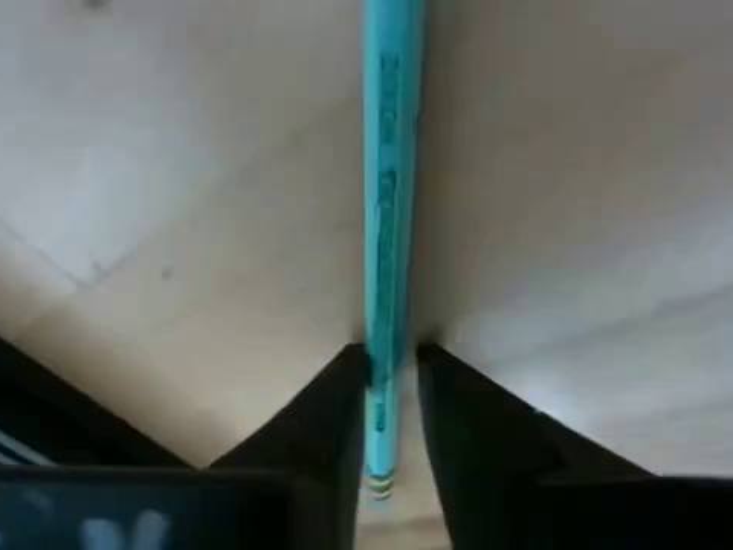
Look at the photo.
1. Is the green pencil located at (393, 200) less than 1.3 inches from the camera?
No
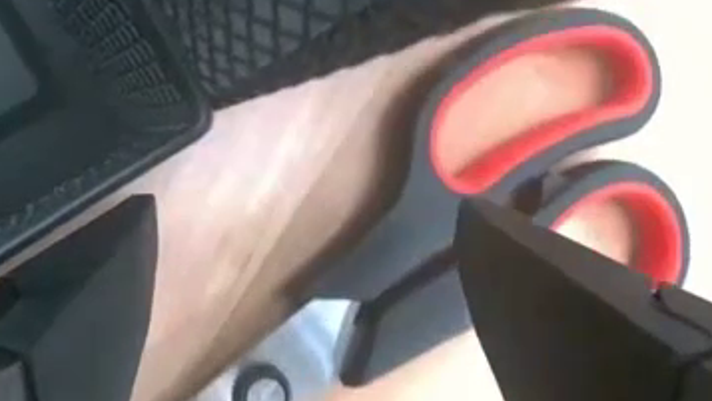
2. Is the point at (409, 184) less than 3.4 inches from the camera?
No
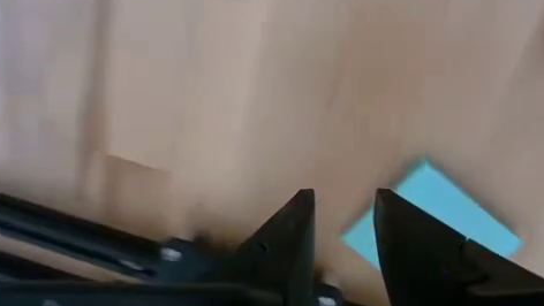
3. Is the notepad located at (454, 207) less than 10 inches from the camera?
Yes
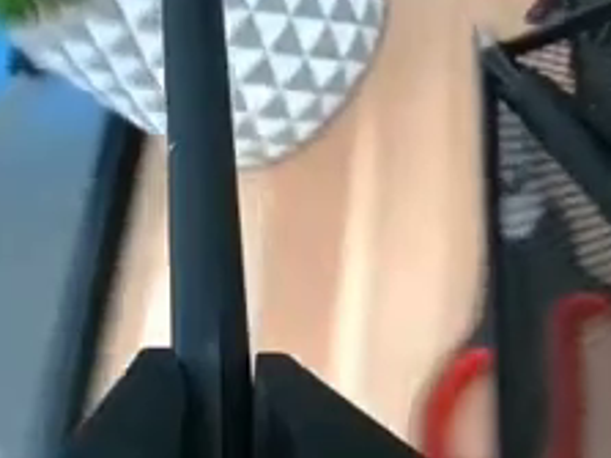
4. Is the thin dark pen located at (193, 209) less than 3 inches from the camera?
No
